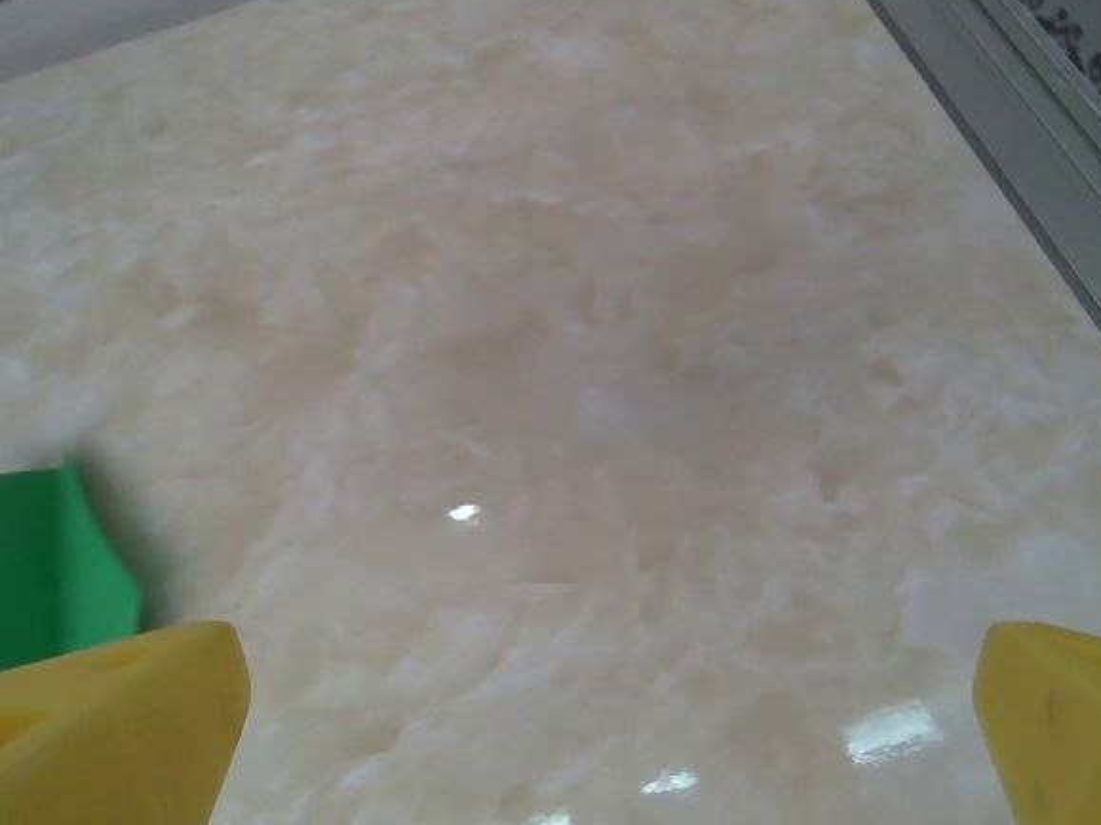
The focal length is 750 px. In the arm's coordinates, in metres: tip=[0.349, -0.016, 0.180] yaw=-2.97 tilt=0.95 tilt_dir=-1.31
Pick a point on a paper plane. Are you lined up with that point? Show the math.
Paper plane: pixel (57, 571)
Going straight down, the gripper lands at: (671, 729)
Offset right in the picture ≈ -0.235 m
Offset up in the picture ≈ 0.056 m
Picture right, in the arm's axes = (cos(yaw), sin(yaw)) = (cos(-2.97), sin(-2.97)) = (-0.985, -0.171)
Picture up, in the arm's axes = (-sin(yaw), cos(yaw)) = (0.171, -0.985)
Move = offset right * picture right + offset up * picture up = -0.235 * (-0.985, -0.171) + 0.056 * (0.171, -0.985) = (0.241, -0.015) m
Goal = tip + move = (0.349, -0.016) + (0.241, -0.015) = (0.590, -0.031) m
Length of the move = sqrt(0.241^2 + (-0.015)^2) = 0.241 m
Lined up (within 0.02 m)? 0.241 >= 0.02, so no
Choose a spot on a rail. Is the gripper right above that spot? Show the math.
Rail: pixel (1027, 122)
Going straight down, the gripper lands at: (671, 729)
Offset right in the picture ≈ 0.173 m
Offset up in the picture ≈ 0.248 m
Picture right, in the arm's axes = (cos(yaw), sin(yaw)) = (cos(-2.97), sin(-2.97)) = (-0.985, -0.171)
Picture up, in the arm's axes = (-sin(yaw), cos(yaw)) = (0.171, -0.985)
Move = offset right * picture right + offset up * picture up = 0.173 * (-0.985, -0.171) + 0.248 * (0.171, -0.985) = (-0.128, -0.274) m
Goal = tip + move = (0.349, -0.016) + (-0.128, -0.274) = (0.221, -0.290) m
Length of the move = sqrt((-0.128)^2 + (-0.274)^2) = 0.302 m
Lined up (within 0.02 m)? 0.302 >= 0.02, so no
